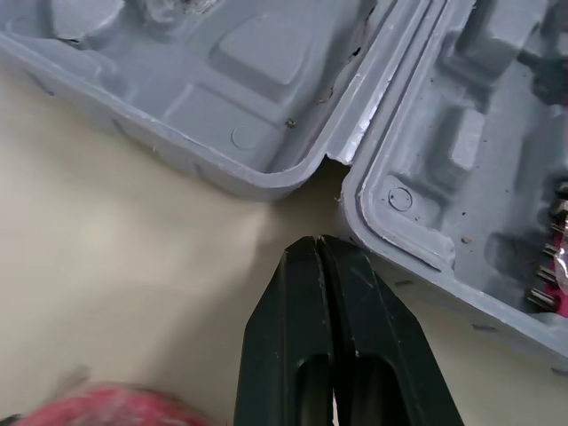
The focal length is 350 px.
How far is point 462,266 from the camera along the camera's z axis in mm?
103

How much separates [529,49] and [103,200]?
0.161 m

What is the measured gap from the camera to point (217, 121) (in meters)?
0.107

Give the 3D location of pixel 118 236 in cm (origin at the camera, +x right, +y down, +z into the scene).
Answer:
(-4.8, 0.7, 9.9)

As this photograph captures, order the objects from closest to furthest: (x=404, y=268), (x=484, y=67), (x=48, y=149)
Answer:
(x=404, y=268)
(x=48, y=149)
(x=484, y=67)

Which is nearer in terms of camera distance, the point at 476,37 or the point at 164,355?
the point at 164,355

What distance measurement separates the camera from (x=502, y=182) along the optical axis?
0.117m

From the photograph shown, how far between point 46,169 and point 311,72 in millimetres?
87

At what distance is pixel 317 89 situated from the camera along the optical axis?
0.378ft

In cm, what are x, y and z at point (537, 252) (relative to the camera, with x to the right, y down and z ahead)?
(7.7, 1.3, 10.7)

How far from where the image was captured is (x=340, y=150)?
8.7 cm

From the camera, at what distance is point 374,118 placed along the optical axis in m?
0.092

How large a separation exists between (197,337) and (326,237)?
0.044 m

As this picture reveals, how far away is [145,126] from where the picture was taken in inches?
3.32

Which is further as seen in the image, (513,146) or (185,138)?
(513,146)

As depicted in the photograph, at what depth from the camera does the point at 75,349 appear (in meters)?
0.087

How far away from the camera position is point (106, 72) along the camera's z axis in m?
0.097

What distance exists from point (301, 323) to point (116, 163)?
76 millimetres

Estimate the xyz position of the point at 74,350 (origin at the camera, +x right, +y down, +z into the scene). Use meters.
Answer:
(-0.054, 0.035, 0.087)

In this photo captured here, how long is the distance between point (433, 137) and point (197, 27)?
8.6 centimetres

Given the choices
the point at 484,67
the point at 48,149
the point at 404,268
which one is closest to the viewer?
the point at 404,268

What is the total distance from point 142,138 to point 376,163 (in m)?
0.061

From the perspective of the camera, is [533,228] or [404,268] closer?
[404,268]
